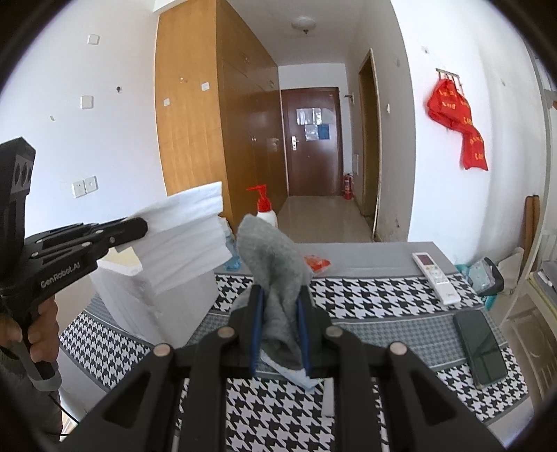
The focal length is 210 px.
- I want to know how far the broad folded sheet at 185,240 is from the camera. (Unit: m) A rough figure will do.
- 0.22 m
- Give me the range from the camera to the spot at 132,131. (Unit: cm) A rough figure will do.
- 113 cm
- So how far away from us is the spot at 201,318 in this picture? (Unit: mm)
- 355 mm
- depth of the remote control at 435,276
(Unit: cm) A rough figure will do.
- 36 cm
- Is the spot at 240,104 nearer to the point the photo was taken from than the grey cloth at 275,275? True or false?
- false
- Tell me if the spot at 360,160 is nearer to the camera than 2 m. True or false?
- false
